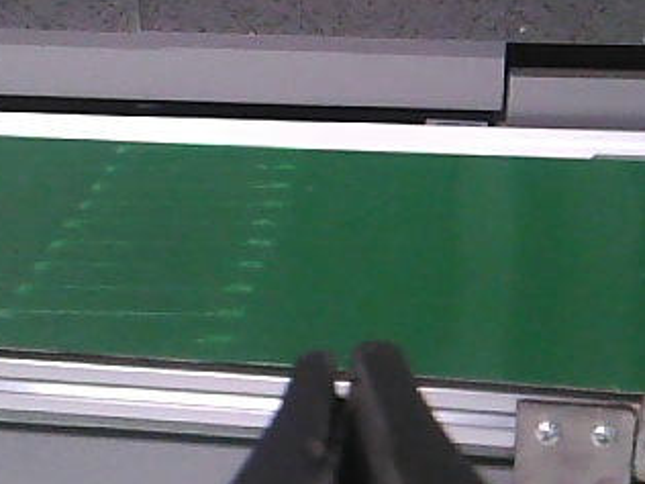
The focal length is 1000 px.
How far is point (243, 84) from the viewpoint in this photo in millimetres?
621

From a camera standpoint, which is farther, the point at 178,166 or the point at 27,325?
the point at 178,166

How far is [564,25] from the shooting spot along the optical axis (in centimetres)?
56.2

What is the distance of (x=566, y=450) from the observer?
0.298 m

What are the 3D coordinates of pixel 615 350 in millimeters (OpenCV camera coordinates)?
(89, 32, 308)

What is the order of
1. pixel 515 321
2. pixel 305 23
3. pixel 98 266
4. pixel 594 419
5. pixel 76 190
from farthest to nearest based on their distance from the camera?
pixel 305 23
pixel 76 190
pixel 98 266
pixel 515 321
pixel 594 419

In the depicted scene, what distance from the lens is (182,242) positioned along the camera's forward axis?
1.214 feet

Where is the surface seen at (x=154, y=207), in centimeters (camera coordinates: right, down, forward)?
(-6.6, -1.4, 39.3)

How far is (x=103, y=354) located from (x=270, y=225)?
0.090 metres

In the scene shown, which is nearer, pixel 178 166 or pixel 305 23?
pixel 178 166

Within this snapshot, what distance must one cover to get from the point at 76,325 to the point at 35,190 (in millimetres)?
100

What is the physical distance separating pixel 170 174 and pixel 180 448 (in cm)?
10.9

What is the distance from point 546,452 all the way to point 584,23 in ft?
1.086

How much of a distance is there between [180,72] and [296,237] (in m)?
0.281

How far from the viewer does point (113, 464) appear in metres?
0.373

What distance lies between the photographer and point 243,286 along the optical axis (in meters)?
0.344

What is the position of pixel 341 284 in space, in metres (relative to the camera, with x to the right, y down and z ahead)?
(0.007, 0.014, 0.343)

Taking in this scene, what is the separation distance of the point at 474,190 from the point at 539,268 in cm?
5.8

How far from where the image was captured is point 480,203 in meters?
0.389

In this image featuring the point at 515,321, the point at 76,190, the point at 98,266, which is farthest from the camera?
the point at 76,190

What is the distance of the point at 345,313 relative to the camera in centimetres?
32.9

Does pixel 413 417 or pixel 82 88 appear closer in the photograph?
pixel 413 417

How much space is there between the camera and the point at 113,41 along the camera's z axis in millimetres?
613
